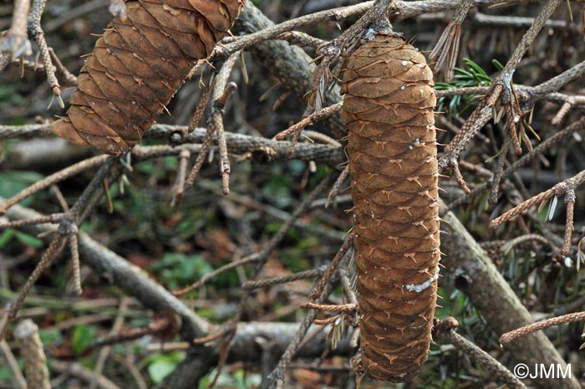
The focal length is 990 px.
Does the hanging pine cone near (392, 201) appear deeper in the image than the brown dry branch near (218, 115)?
no
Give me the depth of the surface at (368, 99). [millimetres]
around 403mm
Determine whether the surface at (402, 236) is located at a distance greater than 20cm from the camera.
yes
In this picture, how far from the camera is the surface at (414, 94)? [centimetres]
around 40.3cm
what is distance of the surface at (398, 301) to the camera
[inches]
around 16.7in
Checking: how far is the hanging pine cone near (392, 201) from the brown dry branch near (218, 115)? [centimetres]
around 10.7cm
